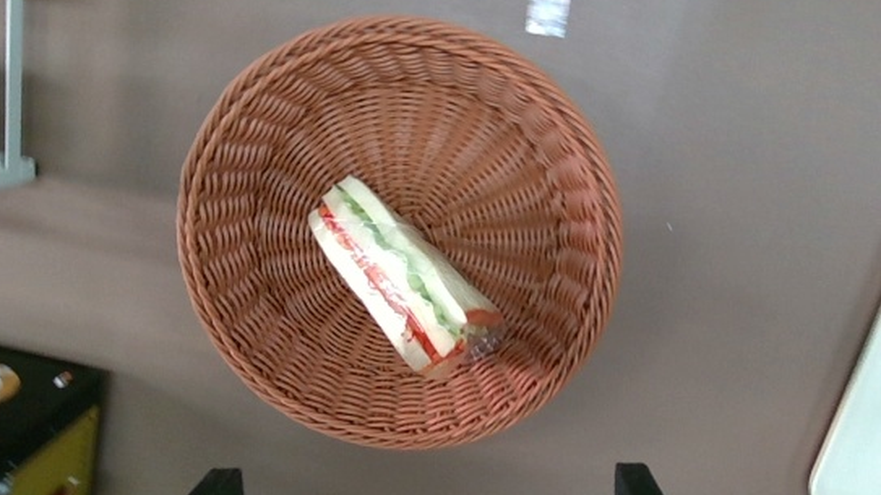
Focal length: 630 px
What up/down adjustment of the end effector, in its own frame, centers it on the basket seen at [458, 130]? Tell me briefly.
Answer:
Approximately 8.5 cm up.
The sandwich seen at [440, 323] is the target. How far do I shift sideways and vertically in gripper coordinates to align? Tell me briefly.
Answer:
The gripper should go 0.5 cm left and 2.6 cm down.
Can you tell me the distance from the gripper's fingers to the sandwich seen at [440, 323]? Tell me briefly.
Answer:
It's 19.9 cm.
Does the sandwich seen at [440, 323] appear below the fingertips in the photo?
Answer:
No.
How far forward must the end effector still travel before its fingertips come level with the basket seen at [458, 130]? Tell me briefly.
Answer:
About 29.3 cm along the axis.
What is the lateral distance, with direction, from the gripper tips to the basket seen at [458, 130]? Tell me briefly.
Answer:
0.4 cm right.
